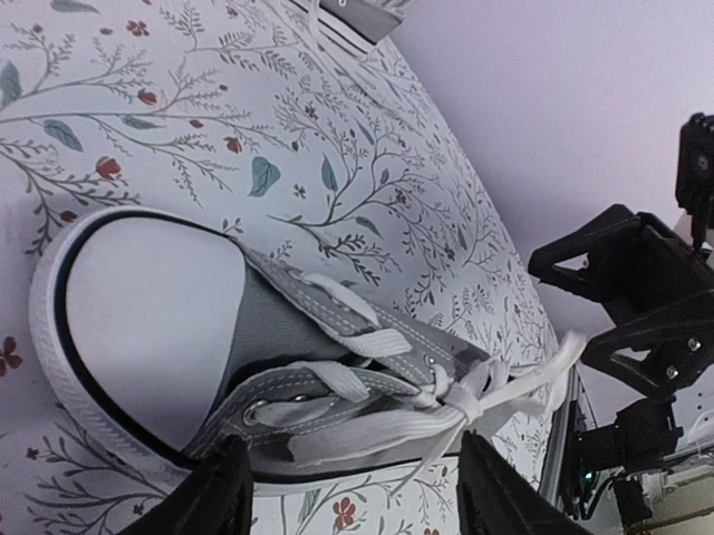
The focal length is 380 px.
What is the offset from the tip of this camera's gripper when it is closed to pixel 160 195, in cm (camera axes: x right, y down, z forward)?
(-8.6, -8.1, 5.8)

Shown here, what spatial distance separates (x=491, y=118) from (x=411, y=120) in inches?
8.49

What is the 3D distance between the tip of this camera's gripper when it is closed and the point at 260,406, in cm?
2.9

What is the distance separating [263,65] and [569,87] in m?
0.492

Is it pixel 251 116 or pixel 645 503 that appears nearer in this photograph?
pixel 251 116

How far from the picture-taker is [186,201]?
0.161 m

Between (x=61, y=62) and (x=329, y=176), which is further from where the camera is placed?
(x=329, y=176)

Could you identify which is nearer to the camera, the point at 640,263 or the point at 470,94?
the point at 640,263

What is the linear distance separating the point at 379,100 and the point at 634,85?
1.378 ft

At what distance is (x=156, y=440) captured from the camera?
0.269 ft

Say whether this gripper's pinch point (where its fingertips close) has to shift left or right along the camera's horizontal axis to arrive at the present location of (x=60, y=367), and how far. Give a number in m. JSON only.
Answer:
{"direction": "left", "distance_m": 0.068}

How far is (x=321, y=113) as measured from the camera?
0.941ft

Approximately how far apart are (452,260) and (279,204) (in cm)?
20.0

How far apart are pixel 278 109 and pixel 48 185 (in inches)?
6.53

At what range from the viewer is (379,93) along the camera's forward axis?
406 mm

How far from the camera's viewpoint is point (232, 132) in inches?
7.95

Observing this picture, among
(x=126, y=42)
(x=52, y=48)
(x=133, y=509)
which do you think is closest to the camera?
(x=133, y=509)

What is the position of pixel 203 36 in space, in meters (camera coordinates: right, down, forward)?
(-0.103, -0.155, 0.216)

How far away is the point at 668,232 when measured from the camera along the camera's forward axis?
178 mm

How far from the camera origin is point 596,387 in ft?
1.950

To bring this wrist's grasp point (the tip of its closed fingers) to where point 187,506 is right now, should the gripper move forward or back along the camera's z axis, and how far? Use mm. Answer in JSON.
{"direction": "back", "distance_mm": 35}

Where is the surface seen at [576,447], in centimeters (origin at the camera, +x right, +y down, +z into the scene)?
(29.6, 24.6, 40.5)

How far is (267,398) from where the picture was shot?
0.329ft

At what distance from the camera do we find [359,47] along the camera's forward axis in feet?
1.275

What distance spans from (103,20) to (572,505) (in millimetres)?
626

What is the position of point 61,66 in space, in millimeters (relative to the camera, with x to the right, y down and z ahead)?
(-140, -94, 128)

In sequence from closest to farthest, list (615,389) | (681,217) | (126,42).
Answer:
(126,42)
(681,217)
(615,389)
